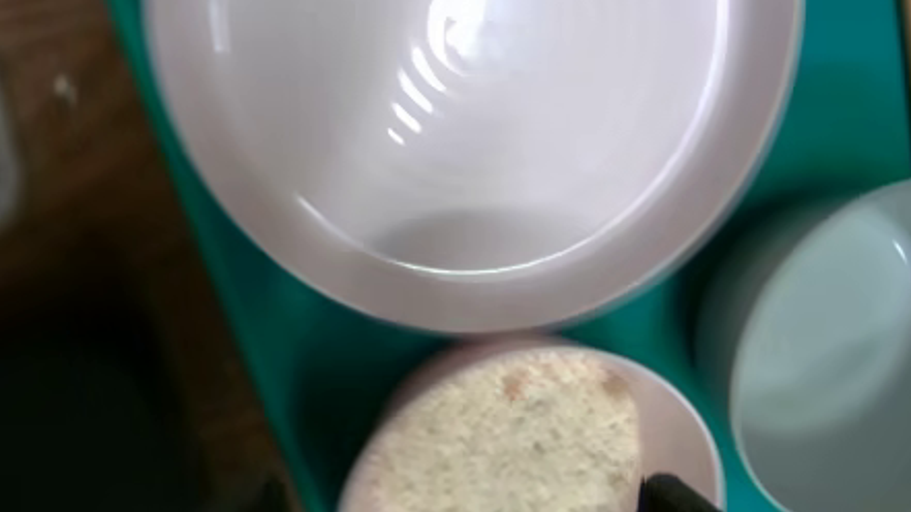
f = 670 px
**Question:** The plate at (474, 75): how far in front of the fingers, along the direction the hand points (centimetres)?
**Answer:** 14.1 cm

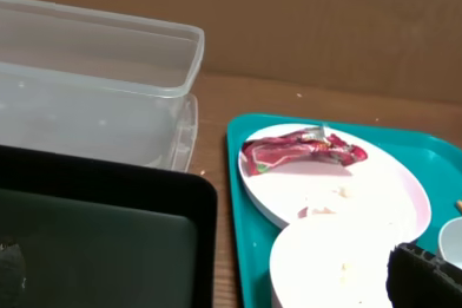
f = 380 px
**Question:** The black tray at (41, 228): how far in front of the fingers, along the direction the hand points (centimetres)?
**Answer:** 16.1 cm

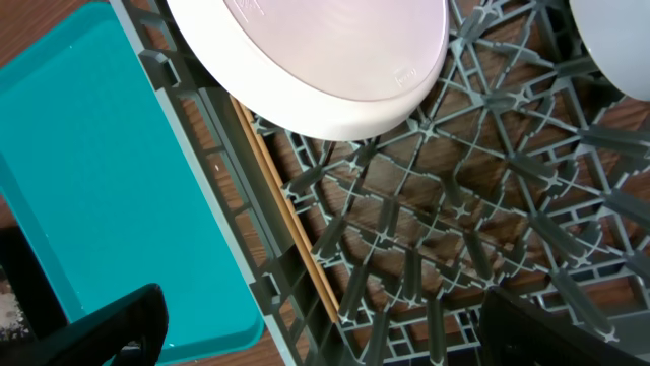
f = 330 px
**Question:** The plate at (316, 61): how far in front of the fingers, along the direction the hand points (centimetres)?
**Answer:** 10.3 cm

